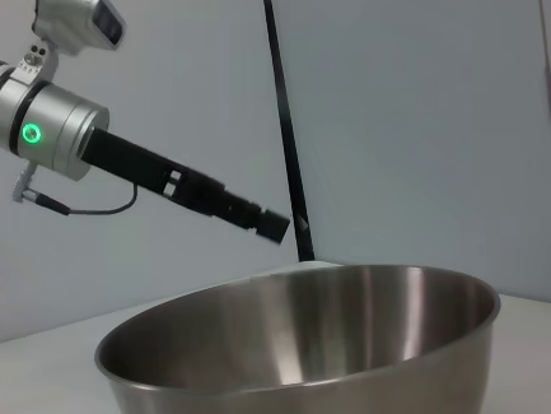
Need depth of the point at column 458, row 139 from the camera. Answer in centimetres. 73.7 centimetres
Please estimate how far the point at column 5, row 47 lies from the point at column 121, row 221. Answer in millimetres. 225 millimetres
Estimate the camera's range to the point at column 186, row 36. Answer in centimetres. 90.0 centimetres
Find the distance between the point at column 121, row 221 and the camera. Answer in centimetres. 87.3 centimetres
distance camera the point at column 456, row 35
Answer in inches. 28.0 inches
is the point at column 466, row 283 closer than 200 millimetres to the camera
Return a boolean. false
